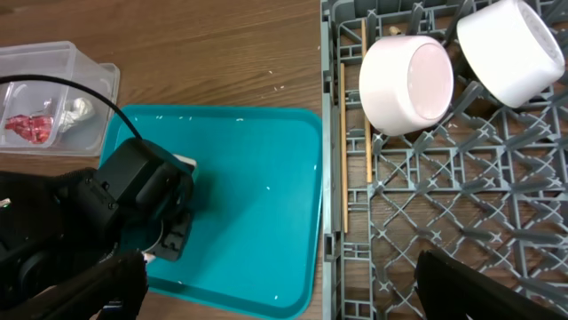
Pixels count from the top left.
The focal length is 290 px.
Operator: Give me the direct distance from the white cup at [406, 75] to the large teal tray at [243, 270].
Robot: About 34 cm
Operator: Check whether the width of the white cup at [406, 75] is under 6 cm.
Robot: Nope
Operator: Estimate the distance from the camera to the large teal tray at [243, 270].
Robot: About 43 cm
